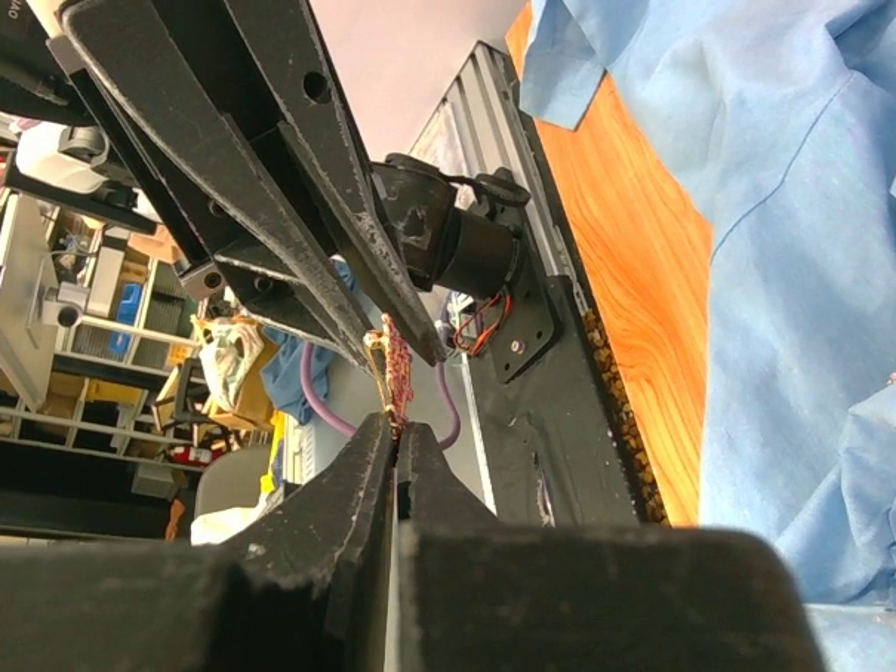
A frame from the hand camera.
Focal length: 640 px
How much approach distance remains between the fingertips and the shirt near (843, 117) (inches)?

approx. 5.3 in

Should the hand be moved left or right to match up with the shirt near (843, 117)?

right

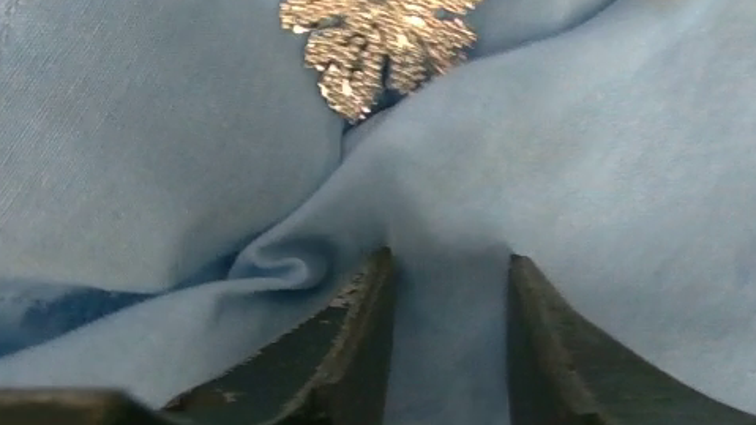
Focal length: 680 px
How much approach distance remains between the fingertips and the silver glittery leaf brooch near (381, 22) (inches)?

approx. 0.8 in

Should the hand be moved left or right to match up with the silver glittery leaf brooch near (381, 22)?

left

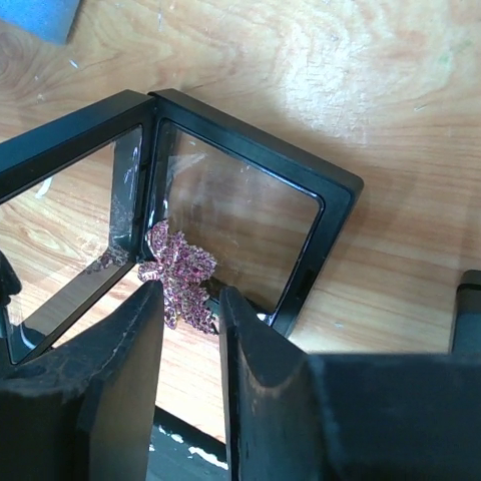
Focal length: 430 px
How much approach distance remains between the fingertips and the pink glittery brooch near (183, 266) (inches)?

approx. 0.4 in

